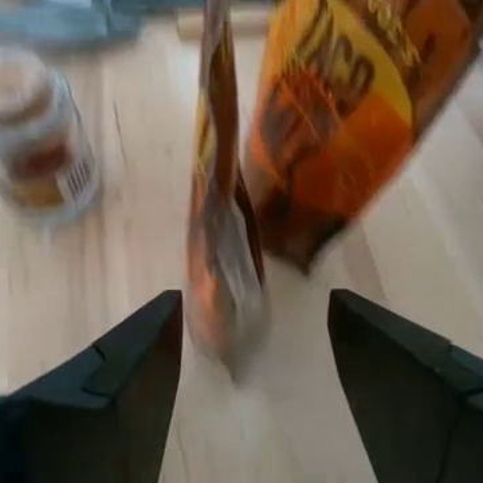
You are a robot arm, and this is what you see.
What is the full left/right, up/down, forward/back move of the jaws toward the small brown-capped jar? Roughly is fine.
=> Left by 7cm / up by 4cm / forward by 5cm.
